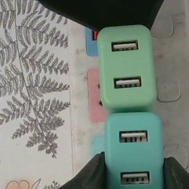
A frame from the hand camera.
length of the mint-green square USB plug @ (126, 66): 40 millimetres.
the mint-green square USB plug @ (126, 66) grip opening: 25 millimetres.
depth of the teal square plastic USB plug @ (134, 158): 132 millimetres.
3D distance between the mint-green square USB plug @ (126, 66) and the long white plastic power strip @ (183, 125): 61 millimetres.
